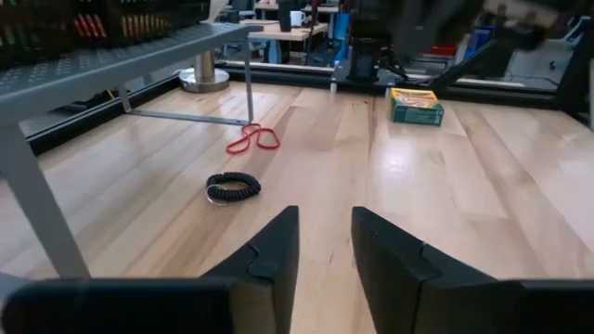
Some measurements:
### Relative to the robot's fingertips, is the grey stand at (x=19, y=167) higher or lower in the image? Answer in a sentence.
The grey stand at (x=19, y=167) is higher in the image.

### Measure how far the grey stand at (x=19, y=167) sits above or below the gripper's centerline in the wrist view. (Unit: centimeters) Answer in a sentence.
To bring the jaws onto the grey stand at (x=19, y=167) vertically in the wrist view, the gripper should travel 0.8 centimeters up.

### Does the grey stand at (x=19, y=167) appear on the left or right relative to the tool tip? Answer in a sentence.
To line up with the grey stand at (x=19, y=167), the gripper must shift left.

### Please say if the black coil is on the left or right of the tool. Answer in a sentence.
Relative to my fingers, the black coil is on my left.

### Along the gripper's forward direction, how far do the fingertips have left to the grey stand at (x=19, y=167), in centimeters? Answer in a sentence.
Along the gripper's pointing direction, the grey stand at (x=19, y=167) lies ahead of the fingertips by 3.6 centimeters.

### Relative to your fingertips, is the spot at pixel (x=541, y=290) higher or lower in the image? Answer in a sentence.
The spot at pixel (x=541, y=290) is lower in the image.

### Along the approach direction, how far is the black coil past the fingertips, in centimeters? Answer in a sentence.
Counting only the direction the gripper points, the black coil is ahead of the jaw tips by 16.5 centimeters.

